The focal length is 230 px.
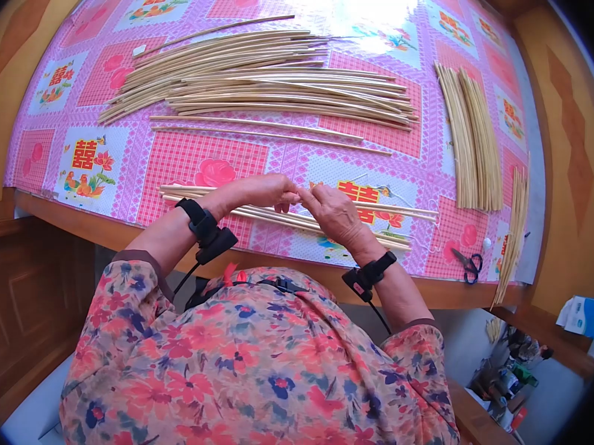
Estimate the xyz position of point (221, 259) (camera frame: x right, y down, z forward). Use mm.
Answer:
(-177, 87, 517)

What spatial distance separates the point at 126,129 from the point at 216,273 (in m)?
0.45

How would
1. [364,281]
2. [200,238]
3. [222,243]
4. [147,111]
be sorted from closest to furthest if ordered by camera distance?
1. [200,238]
2. [222,243]
3. [364,281]
4. [147,111]

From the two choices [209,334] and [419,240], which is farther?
[419,240]

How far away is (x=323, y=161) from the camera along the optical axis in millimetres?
507

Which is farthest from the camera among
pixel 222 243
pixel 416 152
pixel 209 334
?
pixel 416 152

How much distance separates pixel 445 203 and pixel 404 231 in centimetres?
17.7

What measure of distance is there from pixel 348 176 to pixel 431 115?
13.84 inches

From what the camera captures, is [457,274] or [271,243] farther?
[457,274]

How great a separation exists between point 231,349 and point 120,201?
0.51m

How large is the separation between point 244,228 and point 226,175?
126 mm

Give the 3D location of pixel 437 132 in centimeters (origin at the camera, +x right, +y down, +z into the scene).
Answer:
(42.0, -26.1, 54.3)

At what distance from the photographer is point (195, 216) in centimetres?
29.0

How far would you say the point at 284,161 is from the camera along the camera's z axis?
49.6 cm

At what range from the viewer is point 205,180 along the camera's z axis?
1.575 ft

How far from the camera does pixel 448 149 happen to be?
55.3 cm

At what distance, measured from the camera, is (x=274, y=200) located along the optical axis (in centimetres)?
37.2

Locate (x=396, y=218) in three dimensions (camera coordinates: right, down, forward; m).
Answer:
(0.250, -0.009, 0.538)

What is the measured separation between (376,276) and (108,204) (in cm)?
64.9

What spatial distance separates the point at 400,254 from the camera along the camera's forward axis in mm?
562

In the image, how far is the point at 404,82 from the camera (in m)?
0.52

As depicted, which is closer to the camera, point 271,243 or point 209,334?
point 209,334

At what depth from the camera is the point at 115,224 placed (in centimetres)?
45.0
